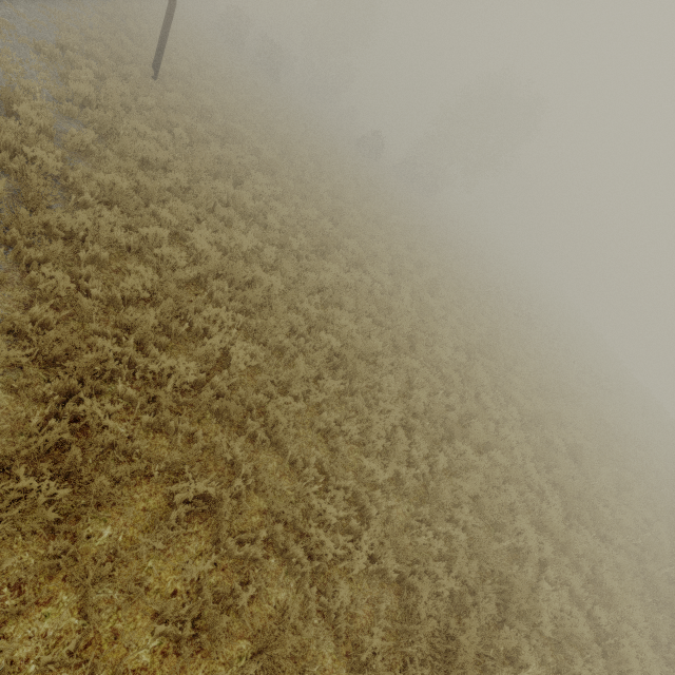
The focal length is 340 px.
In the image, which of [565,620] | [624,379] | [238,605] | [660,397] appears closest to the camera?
[238,605]

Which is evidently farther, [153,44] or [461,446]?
[153,44]

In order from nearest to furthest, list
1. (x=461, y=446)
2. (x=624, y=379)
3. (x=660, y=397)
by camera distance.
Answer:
(x=461, y=446), (x=624, y=379), (x=660, y=397)

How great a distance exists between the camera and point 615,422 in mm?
17703

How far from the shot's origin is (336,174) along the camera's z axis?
2141 centimetres

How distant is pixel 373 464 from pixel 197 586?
3.04m

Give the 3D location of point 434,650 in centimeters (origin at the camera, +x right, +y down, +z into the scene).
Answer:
(135, 437, 472)

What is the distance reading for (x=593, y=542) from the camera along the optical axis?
8.59 meters

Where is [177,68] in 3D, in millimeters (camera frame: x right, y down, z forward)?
(-8441, -14235, 17828)

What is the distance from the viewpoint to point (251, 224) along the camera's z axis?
34.1 feet

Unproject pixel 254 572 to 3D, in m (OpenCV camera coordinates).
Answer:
(-1.06, 3.00, 4.31)

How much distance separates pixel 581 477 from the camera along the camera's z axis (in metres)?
11.1

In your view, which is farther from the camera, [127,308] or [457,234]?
[457,234]

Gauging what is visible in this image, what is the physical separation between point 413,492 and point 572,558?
5007 millimetres

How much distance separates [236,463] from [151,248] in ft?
16.7

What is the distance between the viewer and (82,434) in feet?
14.1

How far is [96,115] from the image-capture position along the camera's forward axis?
930cm

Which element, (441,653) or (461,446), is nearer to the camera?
(441,653)

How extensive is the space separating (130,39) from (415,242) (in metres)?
17.5

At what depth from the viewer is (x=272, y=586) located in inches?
170

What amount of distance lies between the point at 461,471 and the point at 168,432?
6.20 m

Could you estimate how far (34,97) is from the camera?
336 inches
